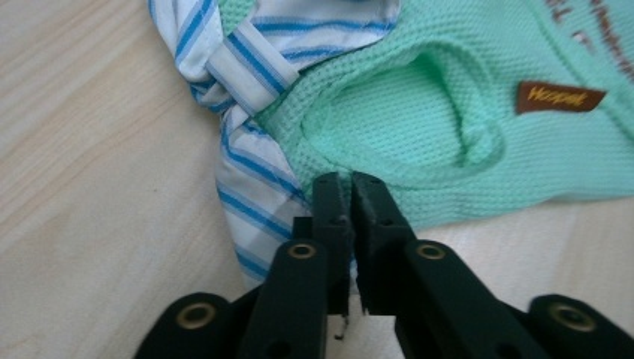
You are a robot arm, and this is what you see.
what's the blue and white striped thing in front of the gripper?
a striped fabric bow
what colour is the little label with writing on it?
the little label is brown.
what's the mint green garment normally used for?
being worn as clothing
So how far is the point at x=91, y=129 from the spot near x=417, y=127? A rough figure will do.
12 cm
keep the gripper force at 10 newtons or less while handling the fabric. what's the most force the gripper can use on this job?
the gripper can use at most 10 newtons.
